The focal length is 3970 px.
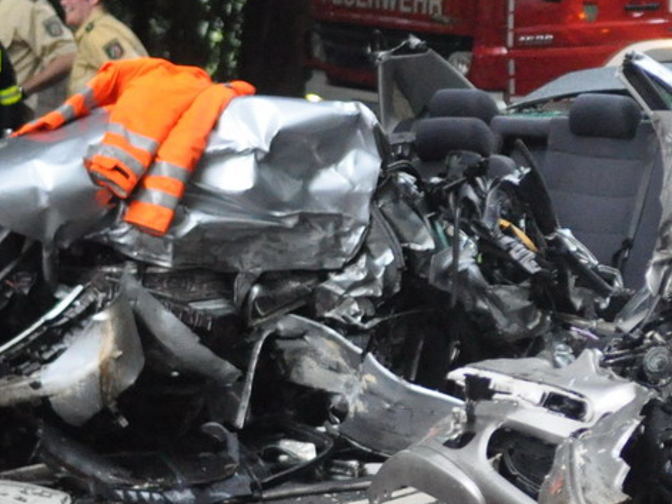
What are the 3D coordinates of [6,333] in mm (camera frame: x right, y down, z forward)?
(-1157, 286, 14012)

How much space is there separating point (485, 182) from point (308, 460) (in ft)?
4.81

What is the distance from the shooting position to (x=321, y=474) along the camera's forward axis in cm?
1484

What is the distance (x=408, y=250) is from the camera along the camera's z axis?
49.0ft

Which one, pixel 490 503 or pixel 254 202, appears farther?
pixel 254 202

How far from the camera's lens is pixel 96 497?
45.7ft

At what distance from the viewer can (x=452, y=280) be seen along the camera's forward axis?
14947 mm

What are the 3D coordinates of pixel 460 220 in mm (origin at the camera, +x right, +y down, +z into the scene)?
(471, -119, 15082)

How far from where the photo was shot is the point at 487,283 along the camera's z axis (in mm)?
15114

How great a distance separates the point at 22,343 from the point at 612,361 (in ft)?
11.9

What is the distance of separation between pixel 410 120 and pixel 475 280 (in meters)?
2.80

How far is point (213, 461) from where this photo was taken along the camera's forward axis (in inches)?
561

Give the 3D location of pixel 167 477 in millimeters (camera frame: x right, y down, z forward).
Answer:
(-593, 794, 14023)

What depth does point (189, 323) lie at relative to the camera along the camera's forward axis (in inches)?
549

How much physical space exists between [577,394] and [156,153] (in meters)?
4.23

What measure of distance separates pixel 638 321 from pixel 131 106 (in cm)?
376

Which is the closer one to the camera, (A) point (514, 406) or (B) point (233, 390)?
(A) point (514, 406)

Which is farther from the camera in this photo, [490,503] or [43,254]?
[43,254]

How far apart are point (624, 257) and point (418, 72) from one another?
1.69 metres

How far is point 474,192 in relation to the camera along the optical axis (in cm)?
1528

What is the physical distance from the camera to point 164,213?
1366 centimetres
